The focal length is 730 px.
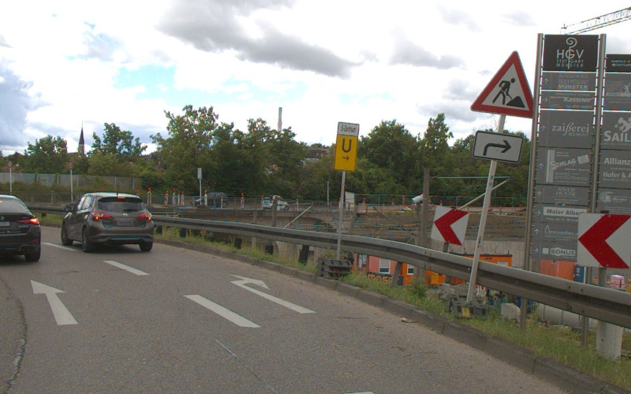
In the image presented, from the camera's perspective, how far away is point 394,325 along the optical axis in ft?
29.1

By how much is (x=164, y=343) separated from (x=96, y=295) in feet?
13.1

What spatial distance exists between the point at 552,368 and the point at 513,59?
367cm

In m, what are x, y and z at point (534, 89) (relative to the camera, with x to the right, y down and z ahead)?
(2.61, -1.22, 8.73)

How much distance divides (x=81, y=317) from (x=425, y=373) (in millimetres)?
4862

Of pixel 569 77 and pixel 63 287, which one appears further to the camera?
pixel 63 287

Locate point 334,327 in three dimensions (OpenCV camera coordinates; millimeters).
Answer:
(226, 1494, 8684)

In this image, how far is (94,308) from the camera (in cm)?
998

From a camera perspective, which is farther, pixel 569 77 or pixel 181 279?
pixel 181 279

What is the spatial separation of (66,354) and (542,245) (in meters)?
5.29

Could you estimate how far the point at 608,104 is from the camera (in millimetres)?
8398

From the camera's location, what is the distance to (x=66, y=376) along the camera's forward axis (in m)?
6.30

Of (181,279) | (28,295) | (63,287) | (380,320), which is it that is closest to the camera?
(380,320)

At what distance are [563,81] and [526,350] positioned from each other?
3.24m

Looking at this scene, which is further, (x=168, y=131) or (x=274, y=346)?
(x=168, y=131)

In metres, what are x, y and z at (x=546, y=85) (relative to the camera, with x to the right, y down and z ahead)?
(2.70, -1.24, 8.51)

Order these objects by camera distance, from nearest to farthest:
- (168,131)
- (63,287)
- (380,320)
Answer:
1. (380,320)
2. (63,287)
3. (168,131)

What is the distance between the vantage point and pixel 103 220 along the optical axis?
60.2ft

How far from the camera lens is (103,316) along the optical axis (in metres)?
9.42

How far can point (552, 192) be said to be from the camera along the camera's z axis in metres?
8.43

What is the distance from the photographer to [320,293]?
39.4ft

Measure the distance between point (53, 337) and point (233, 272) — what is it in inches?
285

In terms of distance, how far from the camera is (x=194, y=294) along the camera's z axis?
1155 centimetres
